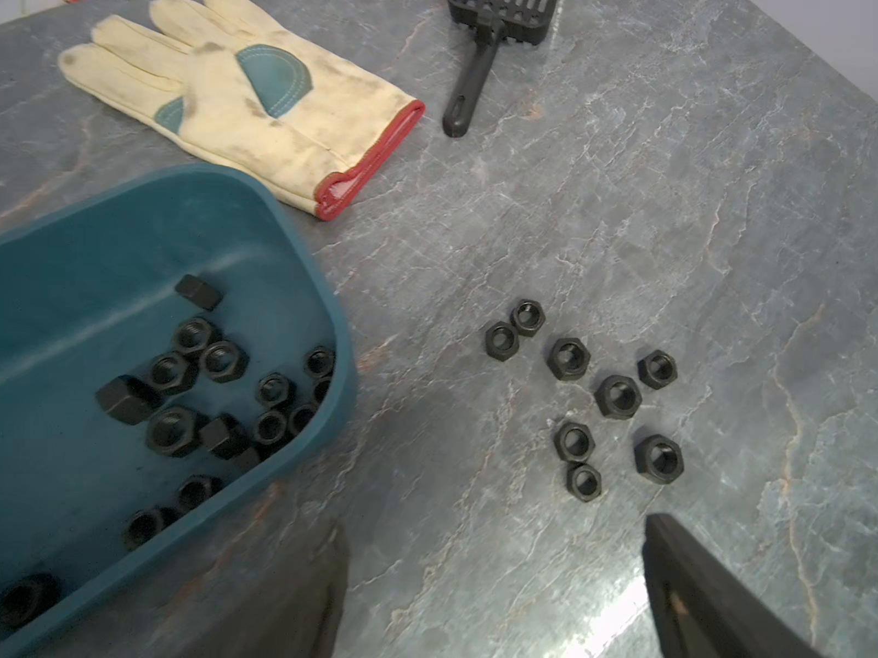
<question>what's the in-plane offset to the glove from the tool tip's line
(in cm) Positive means left and up.</question>
<answer>[17.5, 10.3]</answer>
<question>Measure the sideways offset of the nut at <657, 453> from the jaws. (in cm) Count left as positive.</question>
<answer>-10.2</answer>
<question>How much more forward travel do the fingers need to be level with the glove in cm?</question>
<answer>25.6</answer>
<question>How far does the hand have to reach forward to get level with the nut at <657, 453> in cm?</question>
<answer>10.6</answer>
